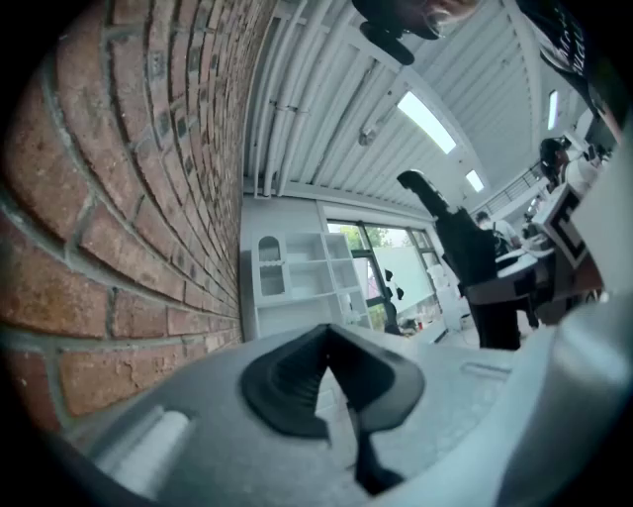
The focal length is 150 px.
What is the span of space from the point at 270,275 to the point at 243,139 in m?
1.241

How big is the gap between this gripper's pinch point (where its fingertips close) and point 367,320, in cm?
138.8

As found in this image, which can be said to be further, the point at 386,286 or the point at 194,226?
the point at 386,286

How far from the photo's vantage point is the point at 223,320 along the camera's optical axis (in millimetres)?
510

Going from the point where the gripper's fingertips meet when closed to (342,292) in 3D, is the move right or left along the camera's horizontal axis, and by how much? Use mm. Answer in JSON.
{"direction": "right", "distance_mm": 179}

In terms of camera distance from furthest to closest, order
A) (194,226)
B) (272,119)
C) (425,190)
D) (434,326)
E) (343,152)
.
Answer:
(434,326)
(343,152)
(272,119)
(194,226)
(425,190)

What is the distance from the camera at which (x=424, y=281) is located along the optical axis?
2.822 metres

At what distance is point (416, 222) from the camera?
3.246 metres

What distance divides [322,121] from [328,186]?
986 millimetres

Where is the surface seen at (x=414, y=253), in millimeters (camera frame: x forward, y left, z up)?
(3078, -2110, -68)

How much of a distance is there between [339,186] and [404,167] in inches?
42.34

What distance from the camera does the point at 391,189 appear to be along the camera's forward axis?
2.456 m

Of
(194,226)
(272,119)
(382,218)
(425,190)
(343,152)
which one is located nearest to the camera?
(425,190)

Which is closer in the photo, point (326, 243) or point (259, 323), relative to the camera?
point (259, 323)

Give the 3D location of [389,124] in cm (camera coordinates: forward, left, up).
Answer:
(133.8, -78.0, 148.0)

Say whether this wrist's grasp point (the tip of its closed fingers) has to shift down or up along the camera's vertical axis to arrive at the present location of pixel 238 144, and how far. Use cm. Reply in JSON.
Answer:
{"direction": "up", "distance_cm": 79.7}

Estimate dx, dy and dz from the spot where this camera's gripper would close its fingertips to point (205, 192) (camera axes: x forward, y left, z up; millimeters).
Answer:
(237, 343, 221)

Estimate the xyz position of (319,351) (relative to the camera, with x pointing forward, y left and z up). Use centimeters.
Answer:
(9.2, 0.2, -7.0)

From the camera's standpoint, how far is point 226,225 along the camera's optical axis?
0.686m

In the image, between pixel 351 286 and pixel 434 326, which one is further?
pixel 434 326

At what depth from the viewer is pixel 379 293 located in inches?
87.63

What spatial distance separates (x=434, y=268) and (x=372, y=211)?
1616 mm

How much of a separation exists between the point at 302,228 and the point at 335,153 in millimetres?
1034

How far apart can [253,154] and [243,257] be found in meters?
1.158

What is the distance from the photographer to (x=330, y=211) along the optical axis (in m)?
2.292

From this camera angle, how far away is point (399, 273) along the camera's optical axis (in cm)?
259.6

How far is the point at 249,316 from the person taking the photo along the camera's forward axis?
1212mm
